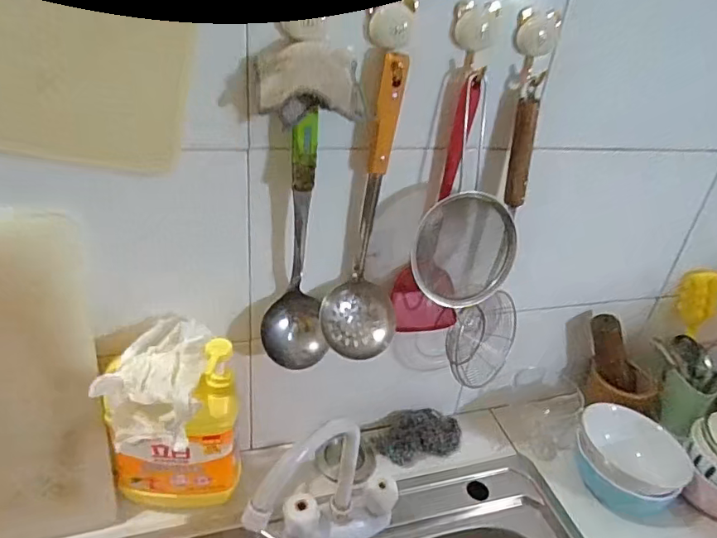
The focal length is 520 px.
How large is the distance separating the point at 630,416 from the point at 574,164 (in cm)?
41.9

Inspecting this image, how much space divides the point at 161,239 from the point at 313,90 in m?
0.25

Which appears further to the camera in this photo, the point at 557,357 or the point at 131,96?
the point at 557,357

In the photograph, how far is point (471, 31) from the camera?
0.52 metres

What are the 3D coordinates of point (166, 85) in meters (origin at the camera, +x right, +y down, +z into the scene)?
(-0.177, -0.169, 0.480)

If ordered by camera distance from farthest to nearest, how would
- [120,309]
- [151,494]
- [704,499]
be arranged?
[704,499]
[151,494]
[120,309]

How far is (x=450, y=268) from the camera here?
0.67 meters

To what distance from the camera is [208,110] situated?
50.0 cm

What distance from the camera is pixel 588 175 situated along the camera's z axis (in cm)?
88.4

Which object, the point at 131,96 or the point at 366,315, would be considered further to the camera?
the point at 366,315

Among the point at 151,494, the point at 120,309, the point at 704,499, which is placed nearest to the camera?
the point at 120,309

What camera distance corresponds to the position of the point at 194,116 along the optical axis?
0.50 meters

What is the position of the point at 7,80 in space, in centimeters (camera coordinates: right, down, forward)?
(-29.6, -15.9, 43.9)

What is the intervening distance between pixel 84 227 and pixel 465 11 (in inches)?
17.44

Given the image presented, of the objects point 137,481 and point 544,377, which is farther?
point 544,377

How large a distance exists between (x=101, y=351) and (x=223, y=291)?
146mm

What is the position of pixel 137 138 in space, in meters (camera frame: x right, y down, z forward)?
(-0.213, -0.126, 0.504)

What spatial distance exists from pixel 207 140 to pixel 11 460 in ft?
1.33

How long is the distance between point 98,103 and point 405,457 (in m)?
0.60

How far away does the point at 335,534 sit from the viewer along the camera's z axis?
0.64 meters

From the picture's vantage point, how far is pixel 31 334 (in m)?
0.53

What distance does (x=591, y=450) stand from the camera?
2.311 ft

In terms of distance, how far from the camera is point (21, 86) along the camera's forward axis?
0.45m
